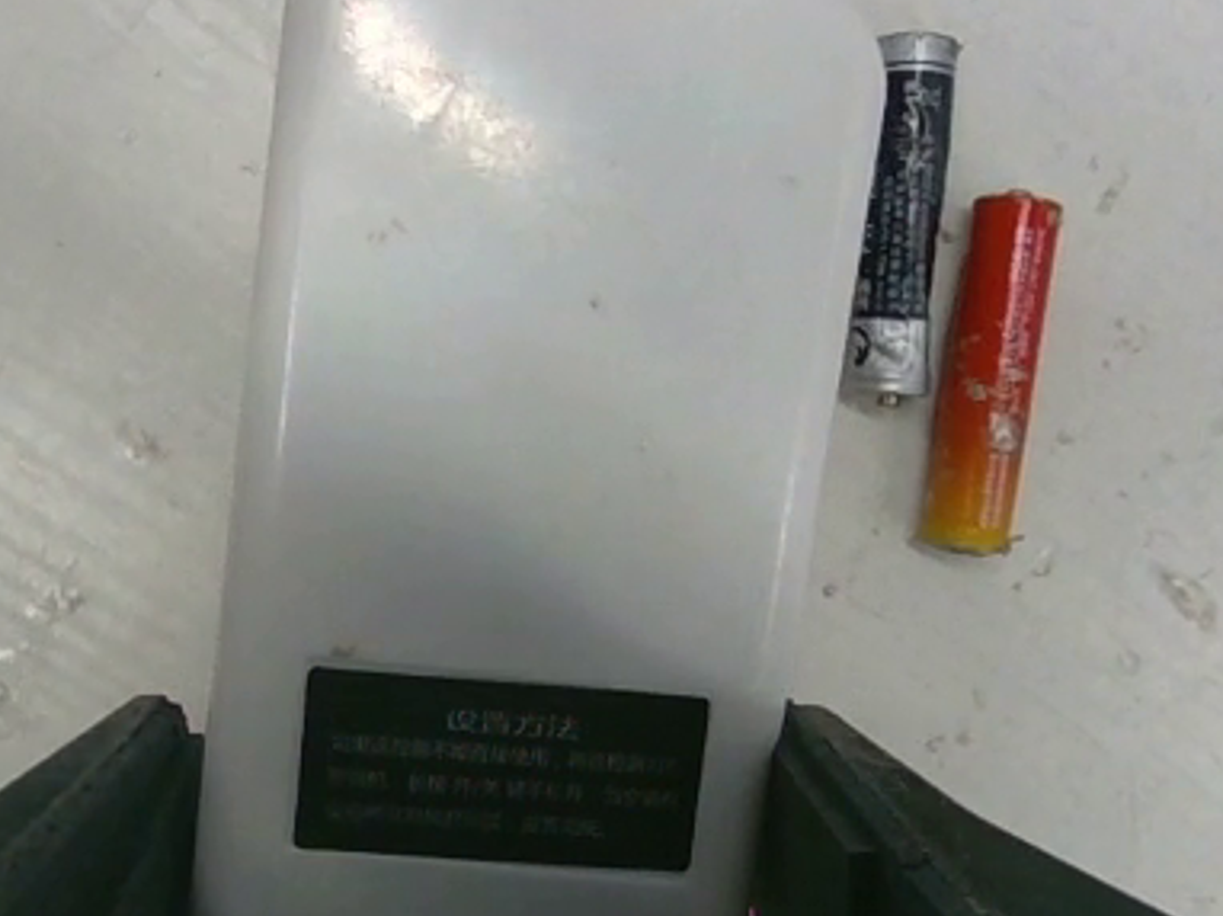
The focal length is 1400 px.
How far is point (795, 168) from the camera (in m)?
0.120
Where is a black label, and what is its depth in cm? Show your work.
Location: (459, 767)
Edge pixels: (303, 756), (696, 787)
Size in pixels = √((696 - 303)² + (787 - 756)²) = 394 px
Actual size ≈ 3.6 cm
Depth = focal length · actual size / size in pixels = 1400 · 3.6 / 394 = 12.8 cm
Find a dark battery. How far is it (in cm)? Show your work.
Location: (885, 363)
Edge pixels: (883, 401), (919, 35)
Size in pixels = √((919 - 883)² + (401 - 35)²) = 368 px
Actual size ≈ 4.2 cm
Depth = focal length · actual size / size in pixels = 1400 · 4.2 / 368 = 16.0 cm
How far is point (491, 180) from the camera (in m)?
0.118
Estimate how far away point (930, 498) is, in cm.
16.9
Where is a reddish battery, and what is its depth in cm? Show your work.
Location: (987, 373)
Edge pixels: (960, 548), (1017, 194)
Size in pixels = √((1017 - 960)² + (548 - 194)²) = 359 px
Actual size ≈ 4.2 cm
Depth = focal length · actual size / size in pixels = 1400 · 4.2 / 359 = 16.4 cm
